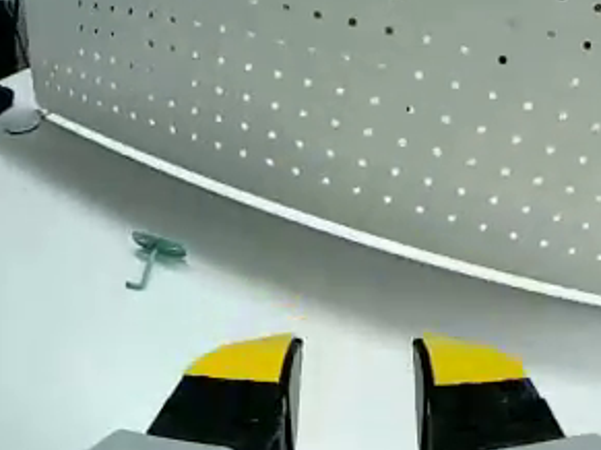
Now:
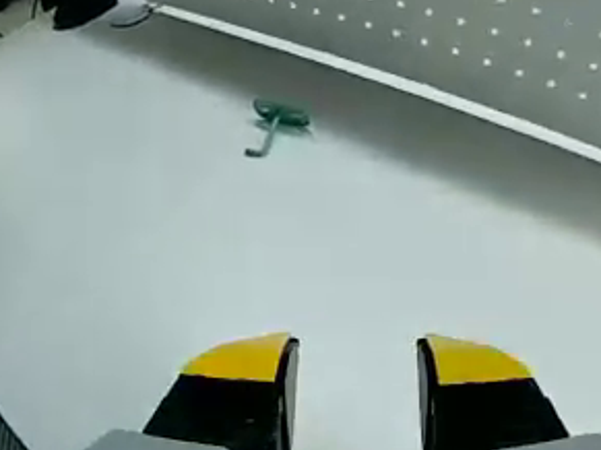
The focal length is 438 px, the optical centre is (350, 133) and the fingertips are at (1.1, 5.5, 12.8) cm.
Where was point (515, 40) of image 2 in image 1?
[390, 140]
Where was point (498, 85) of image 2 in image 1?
[373, 186]
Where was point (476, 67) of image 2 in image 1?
[350, 168]
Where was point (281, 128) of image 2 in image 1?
[160, 259]
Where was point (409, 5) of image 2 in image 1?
[284, 106]
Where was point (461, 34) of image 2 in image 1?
[336, 136]
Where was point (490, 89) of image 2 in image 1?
[367, 191]
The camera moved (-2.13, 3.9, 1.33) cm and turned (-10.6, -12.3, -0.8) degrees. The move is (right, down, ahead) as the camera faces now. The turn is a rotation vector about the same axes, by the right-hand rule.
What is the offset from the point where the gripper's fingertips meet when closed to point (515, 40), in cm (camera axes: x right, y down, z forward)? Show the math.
In image 1: (390, 140)
Lens distortion: too large to triangulate
Depth by eye ≈ 30.0 cm
Right of the camera ≈ 12.1 cm
Down from the camera ≈ -6.8 cm
From the fingertips = (right, down, depth) - fingertips = (12.1, -6.8, 30.0) - (1.1, 5.5, 12.8) = (11.0, -12.3, 17.2) cm
Between the fingers? no
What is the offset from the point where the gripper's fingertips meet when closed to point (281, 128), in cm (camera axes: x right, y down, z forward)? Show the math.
In image 1: (160, 259)
Lens distortion: too large to triangulate
Depth by eye ≈ 32.4 cm
Right of the camera = (x - centre x) · depth / focal length = (281 - 350) · 32.4 / 438 = -5.1 cm
Down from the camera = (y - centre y) · depth / focal length = (128 - 133) · 32.4 / 438 = -0.4 cm
From the fingertips = (right, down, depth) - fingertips = (-5.1, -0.4, 32.4) - (1.1, 5.5, 12.8) = (-6.2, -5.9, 19.6) cm
Between the fingers? no
